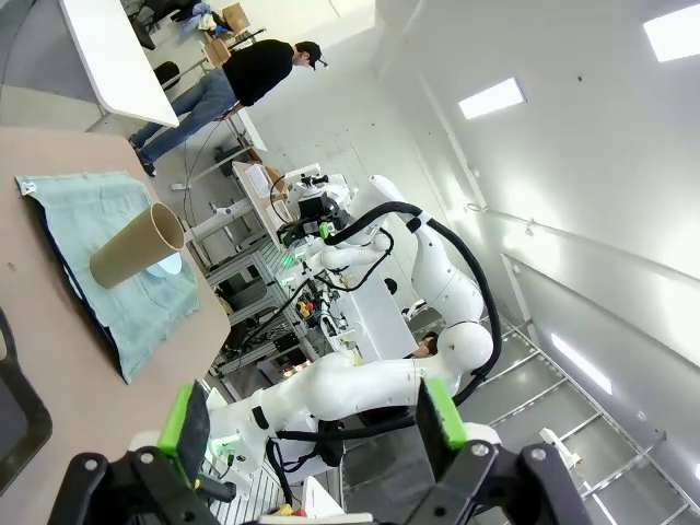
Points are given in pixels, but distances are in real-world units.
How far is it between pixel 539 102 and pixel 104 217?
7.527 feet

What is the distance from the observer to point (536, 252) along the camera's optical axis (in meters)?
2.980

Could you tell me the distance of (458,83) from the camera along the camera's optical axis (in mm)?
2819

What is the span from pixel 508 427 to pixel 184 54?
4.665 meters

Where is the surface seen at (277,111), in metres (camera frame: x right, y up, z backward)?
(-0.806, 1.993, -4.641)

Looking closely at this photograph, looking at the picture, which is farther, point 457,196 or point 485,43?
point 457,196

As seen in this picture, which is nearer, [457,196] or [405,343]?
[405,343]

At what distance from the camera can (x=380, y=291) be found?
2.608 metres

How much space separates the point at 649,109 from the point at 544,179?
1176 millimetres

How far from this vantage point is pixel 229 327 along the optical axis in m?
1.016

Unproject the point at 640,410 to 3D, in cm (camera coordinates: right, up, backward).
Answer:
(222.5, -104.2, -223.3)

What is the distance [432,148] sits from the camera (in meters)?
4.189

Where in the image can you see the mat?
[77, 207]

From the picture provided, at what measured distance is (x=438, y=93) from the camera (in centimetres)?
326.7

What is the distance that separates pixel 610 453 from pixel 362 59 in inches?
196.86

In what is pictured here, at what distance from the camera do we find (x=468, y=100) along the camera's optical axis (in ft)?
9.282

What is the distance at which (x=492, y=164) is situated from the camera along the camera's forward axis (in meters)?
3.012

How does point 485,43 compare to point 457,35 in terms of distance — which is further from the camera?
point 457,35

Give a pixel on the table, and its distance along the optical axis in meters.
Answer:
(43, 328), 0.423 meters
